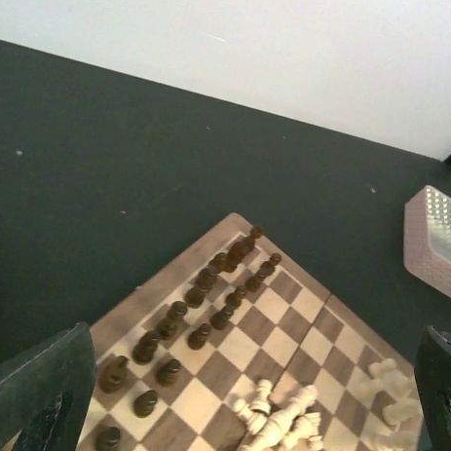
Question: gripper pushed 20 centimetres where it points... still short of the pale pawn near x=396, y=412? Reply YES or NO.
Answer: NO

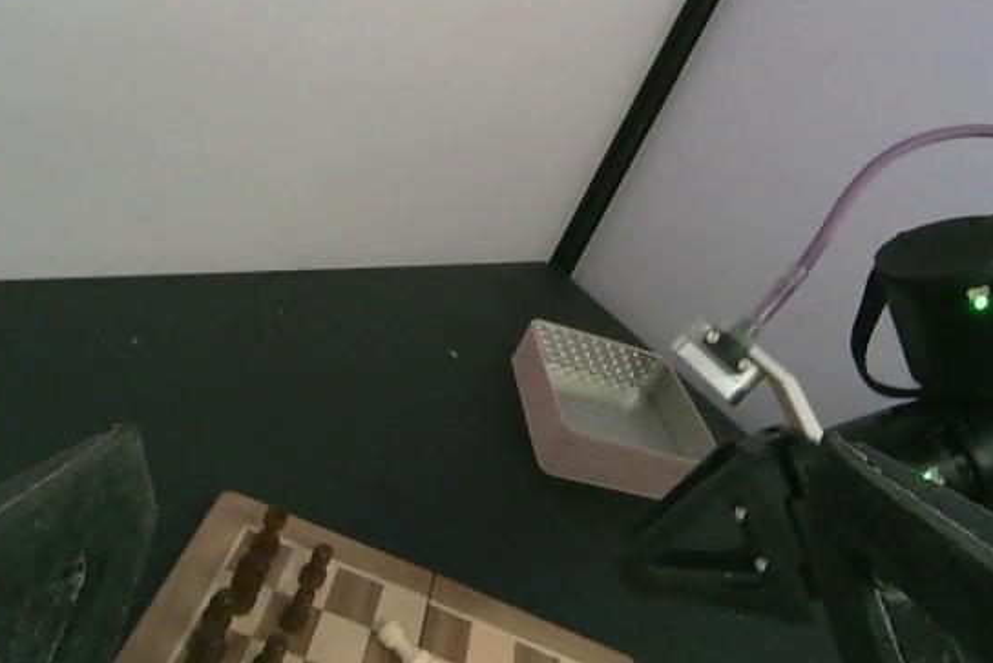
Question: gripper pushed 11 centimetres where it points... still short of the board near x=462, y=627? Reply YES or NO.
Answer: YES

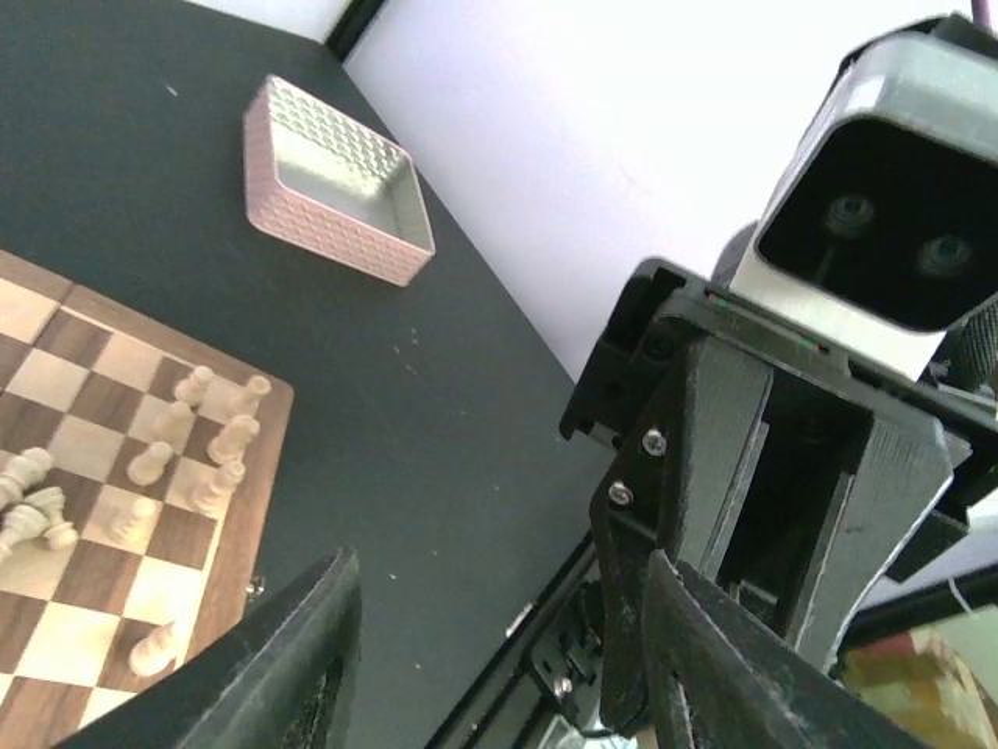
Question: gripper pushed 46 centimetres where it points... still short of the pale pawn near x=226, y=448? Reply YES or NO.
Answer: NO

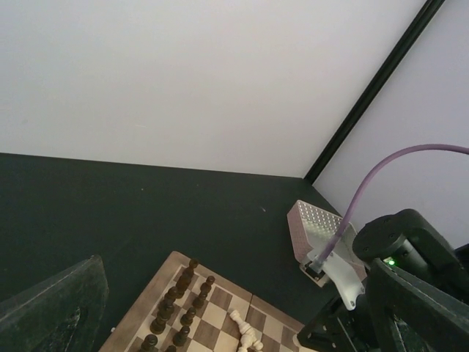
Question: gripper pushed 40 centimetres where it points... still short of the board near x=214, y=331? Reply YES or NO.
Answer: NO

